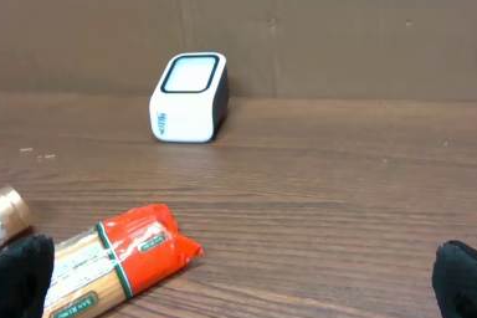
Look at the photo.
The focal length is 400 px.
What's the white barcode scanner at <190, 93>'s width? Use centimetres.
10.6 cm
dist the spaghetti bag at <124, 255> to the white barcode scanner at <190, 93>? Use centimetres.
26.2 cm
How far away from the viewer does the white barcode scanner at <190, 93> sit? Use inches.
21.2 in
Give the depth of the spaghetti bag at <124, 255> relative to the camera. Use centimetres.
31.7 cm
